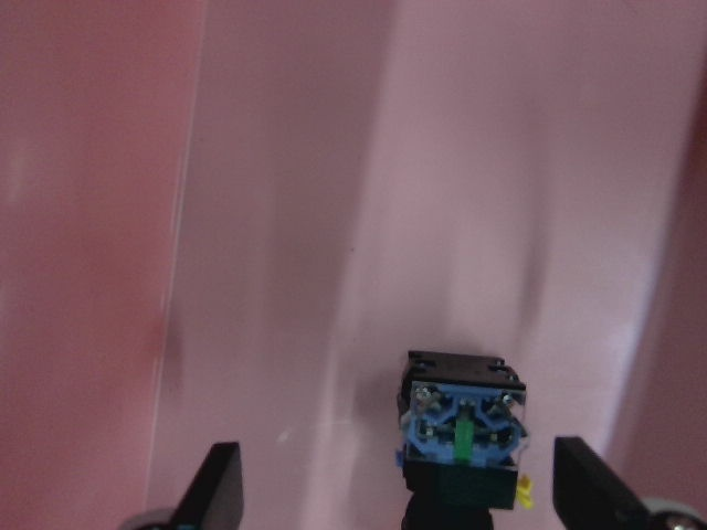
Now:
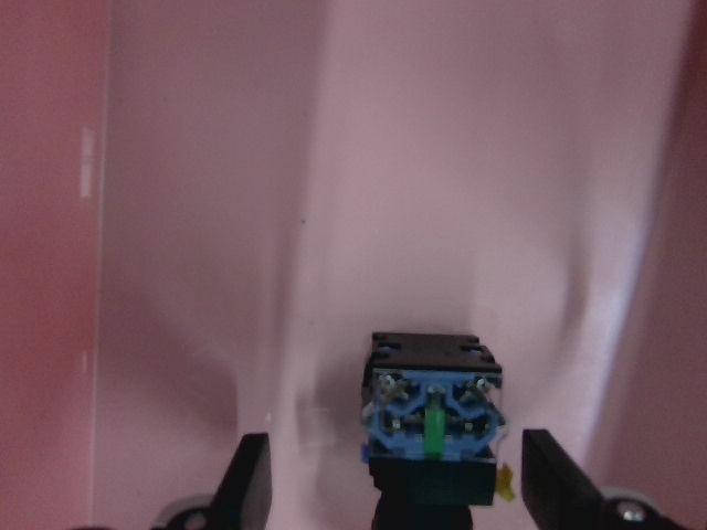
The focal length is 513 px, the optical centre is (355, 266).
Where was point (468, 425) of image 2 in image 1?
[494, 436]
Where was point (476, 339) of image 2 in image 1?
[502, 361]
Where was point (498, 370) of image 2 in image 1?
[523, 388]
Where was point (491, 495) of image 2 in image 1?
[512, 500]
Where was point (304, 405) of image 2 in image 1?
[344, 413]
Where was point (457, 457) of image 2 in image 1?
[483, 464]
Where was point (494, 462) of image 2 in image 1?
[515, 469]
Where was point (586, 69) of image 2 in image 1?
[606, 127]
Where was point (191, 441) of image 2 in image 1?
[243, 440]
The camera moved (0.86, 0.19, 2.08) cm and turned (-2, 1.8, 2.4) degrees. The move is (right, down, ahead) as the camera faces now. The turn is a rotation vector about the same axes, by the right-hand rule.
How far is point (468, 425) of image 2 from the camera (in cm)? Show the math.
Match in image 1: (494, 436)
Lens distortion: small
Corrected for the turn = (494, 436) rotated by (2, -1.8, -2.4) degrees = (482, 410)
Shift in y = 410 - 425 = -15 px
Pixels from centre = 410 - 266 = 144 px
Depth = (focal length * move down - pixels from centre * move ahead) / shift = (513 * 0.19 - 144 * 2.08) / (-15) = (97.47 - 299.52) / (-15) = -202.05 / (-15) = 13.5 cm
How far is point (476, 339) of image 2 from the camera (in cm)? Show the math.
Match in image 1: (502, 361)
Lens distortion: small
Corrected for the turn = (502, 361) rotated by (2, -1.8, -2.4) degrees = (487, 336)
Shift in x = 487 - 476 = 11 px
Pixels from centre = 487 - 355 = 132 px
Depth = (focal length * move right - pixels from centre * move ahead) / shift = (513 * 0.86 - 132 * 2.08) / 11 = (441.18 - 274.56) / 11 = 166.62 / 11 = 15.1 cm
